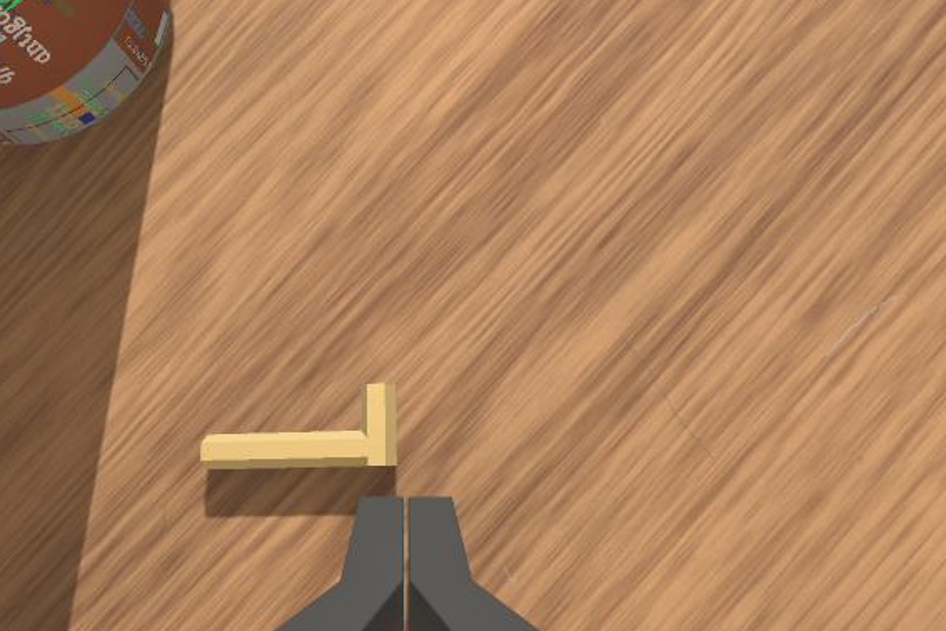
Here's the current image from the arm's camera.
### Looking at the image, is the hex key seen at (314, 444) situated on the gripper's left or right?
left

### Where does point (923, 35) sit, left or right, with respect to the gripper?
right

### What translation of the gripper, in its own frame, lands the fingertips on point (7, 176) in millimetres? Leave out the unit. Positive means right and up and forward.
-104, 64, 62

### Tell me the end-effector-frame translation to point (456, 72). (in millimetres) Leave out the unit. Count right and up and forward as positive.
13, 89, 63

